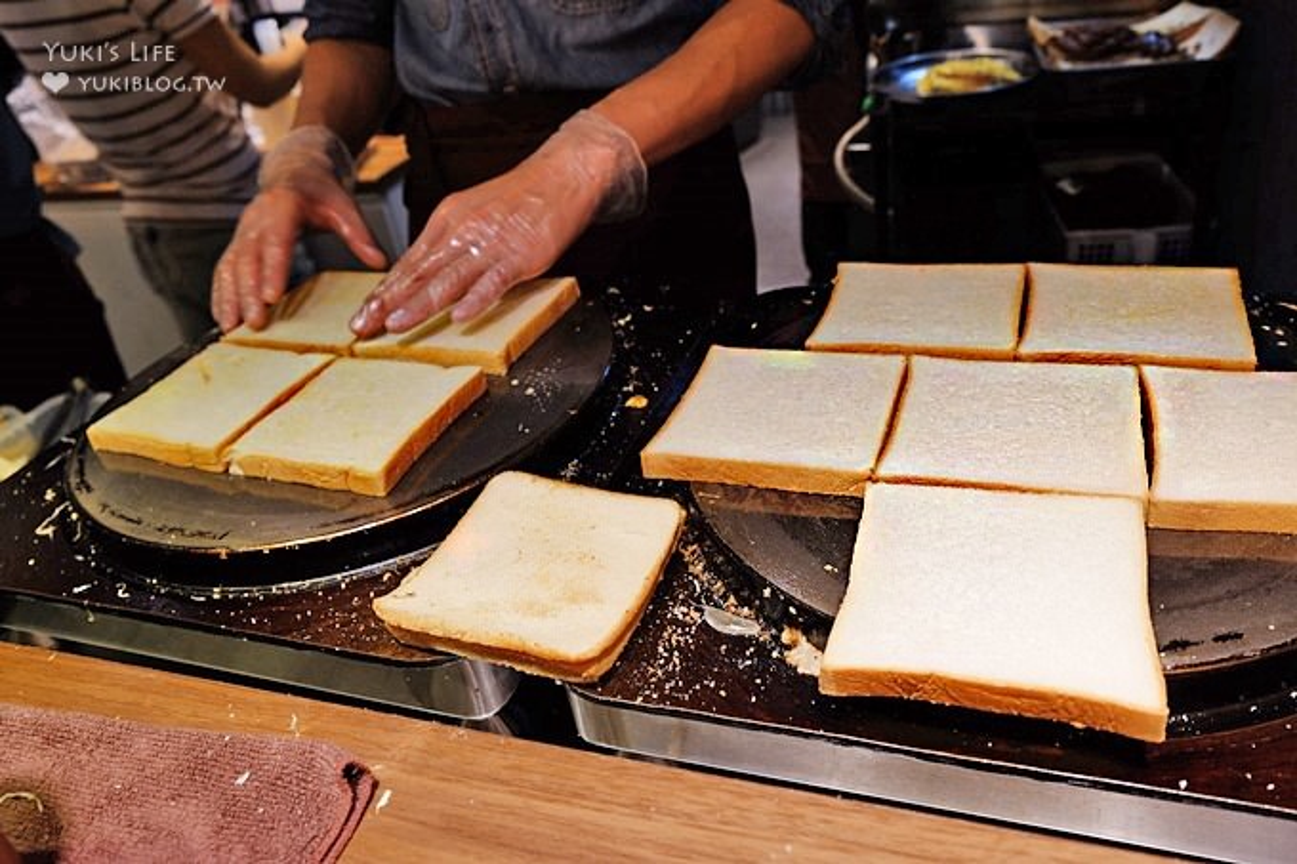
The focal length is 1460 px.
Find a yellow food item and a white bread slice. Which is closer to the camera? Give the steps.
Yellow food item: pixel (967, 75), depth ≈ 138.9 cm
White bread slice: pixel (1000, 607), depth ≈ 63.3 cm
Depths: 63.3 < 138.9
Answer: white bread slice
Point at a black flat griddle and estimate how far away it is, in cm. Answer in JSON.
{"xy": [319, 512], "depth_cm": 75.2}
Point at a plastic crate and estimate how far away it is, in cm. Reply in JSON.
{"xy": [1120, 208], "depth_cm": 144.7}
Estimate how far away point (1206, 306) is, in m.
0.79
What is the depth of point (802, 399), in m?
0.77
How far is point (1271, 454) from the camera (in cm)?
68.0
